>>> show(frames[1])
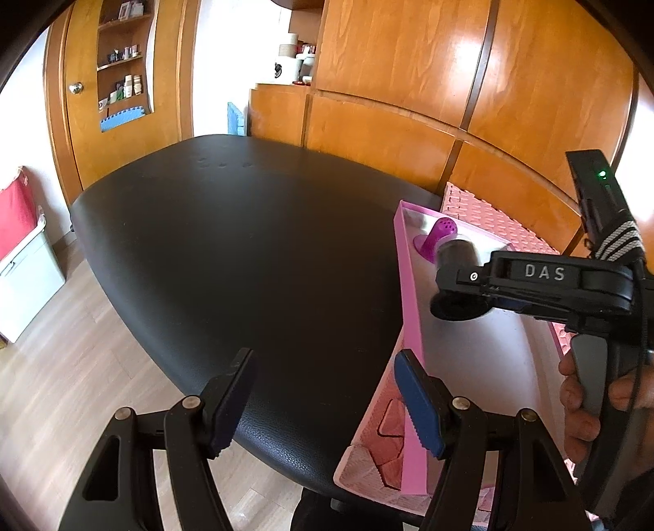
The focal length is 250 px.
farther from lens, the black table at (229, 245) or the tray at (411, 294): The black table.
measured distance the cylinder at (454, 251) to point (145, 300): 0.32 m.
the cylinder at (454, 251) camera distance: 0.20 m.
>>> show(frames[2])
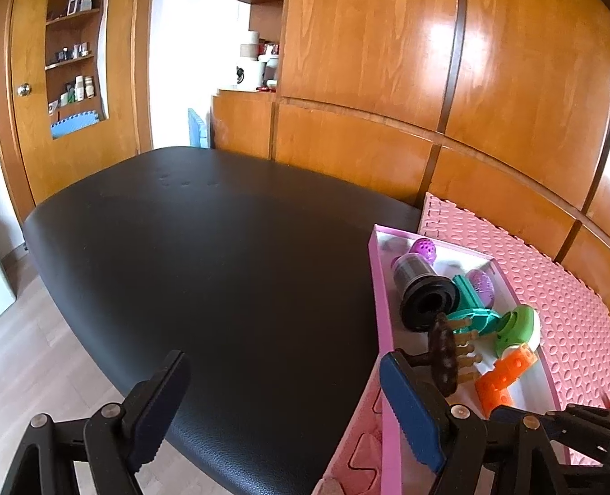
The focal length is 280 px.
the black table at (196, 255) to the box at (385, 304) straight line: 0.24 m.
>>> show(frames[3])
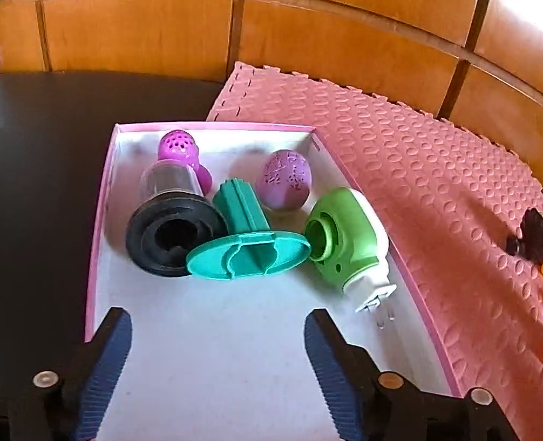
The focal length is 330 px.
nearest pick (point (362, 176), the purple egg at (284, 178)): The purple egg at (284, 178).
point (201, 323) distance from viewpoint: 0.18 m.
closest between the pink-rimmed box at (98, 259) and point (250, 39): The pink-rimmed box at (98, 259).
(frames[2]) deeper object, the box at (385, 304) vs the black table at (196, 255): The black table.
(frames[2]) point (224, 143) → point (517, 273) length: 0.80 m.
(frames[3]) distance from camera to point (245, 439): 0.14 m.
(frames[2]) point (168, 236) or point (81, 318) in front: Point (81, 318).
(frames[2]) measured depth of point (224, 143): 0.77 m.
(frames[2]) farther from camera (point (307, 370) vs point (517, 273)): Point (517, 273).
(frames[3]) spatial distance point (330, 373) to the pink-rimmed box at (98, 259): 0.14 m.
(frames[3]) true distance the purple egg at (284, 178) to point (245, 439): 0.18 m.
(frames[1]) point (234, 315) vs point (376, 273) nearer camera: Point (234, 315).
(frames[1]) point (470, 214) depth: 0.40 m.
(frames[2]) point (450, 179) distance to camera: 0.52 m.
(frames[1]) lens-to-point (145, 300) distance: 0.23 m.
